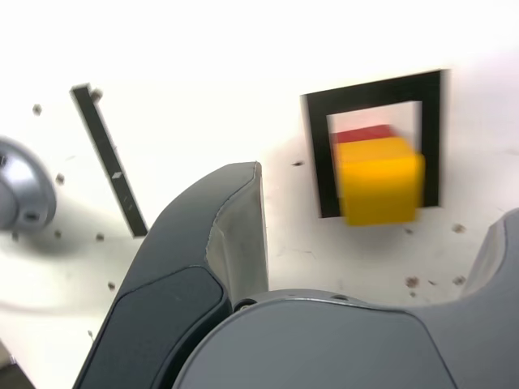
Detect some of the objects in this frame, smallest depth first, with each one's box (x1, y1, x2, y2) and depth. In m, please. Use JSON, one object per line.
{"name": "yellow cube", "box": [335, 137, 424, 226], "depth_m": 0.167}
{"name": "black strip", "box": [305, 71, 445, 218], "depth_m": 0.220}
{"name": "red block", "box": [333, 125, 396, 143], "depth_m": 0.231}
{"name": "black strip", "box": [71, 85, 148, 237], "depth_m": 0.279}
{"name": "silver metal round base", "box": [0, 139, 56, 232], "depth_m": 0.301}

